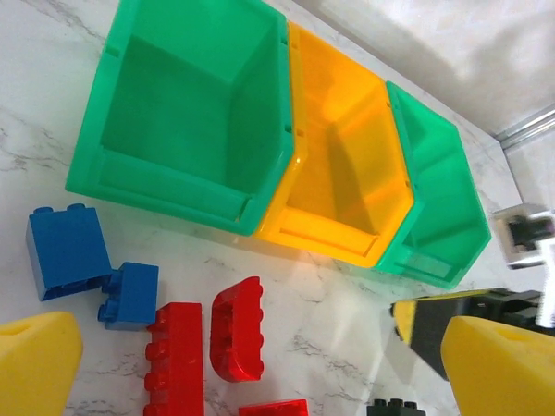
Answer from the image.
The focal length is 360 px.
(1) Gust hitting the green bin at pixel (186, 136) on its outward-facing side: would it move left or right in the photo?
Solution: right
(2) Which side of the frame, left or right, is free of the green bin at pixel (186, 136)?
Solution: right
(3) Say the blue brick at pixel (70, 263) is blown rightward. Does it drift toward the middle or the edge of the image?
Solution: the middle
